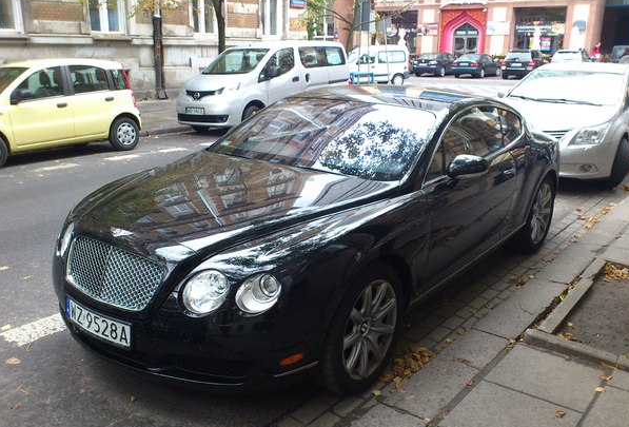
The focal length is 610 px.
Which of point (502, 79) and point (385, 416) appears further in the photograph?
point (502, 79)

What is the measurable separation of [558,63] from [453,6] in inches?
1678

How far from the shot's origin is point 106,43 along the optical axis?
18495mm

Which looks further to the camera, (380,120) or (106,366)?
(380,120)

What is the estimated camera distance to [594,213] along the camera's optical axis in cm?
736

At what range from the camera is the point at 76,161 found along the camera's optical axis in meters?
10.2

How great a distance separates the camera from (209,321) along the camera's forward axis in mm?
2770

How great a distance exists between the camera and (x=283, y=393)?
3.35m

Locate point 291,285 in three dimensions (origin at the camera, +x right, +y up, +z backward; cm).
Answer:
(-11, -33, -284)

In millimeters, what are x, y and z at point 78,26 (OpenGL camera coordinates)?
(-6831, 5397, -17607)

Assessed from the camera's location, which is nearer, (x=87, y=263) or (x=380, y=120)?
(x=87, y=263)

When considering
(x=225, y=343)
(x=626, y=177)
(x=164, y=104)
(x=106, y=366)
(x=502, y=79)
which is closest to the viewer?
(x=225, y=343)

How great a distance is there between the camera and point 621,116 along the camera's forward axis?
27.5ft

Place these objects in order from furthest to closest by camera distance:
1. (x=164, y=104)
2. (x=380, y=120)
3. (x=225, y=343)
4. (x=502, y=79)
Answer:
1. (x=502, y=79)
2. (x=164, y=104)
3. (x=380, y=120)
4. (x=225, y=343)

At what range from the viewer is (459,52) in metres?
50.5

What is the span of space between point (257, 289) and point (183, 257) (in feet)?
1.25

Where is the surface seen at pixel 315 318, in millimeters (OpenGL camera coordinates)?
(5, -509, -2932)

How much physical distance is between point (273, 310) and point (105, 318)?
87 cm

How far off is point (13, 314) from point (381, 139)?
2.84 meters

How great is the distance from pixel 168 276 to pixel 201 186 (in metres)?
0.99

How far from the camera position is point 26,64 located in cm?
989

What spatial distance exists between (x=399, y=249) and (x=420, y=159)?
0.72m

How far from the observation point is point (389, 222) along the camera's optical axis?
3.40 metres
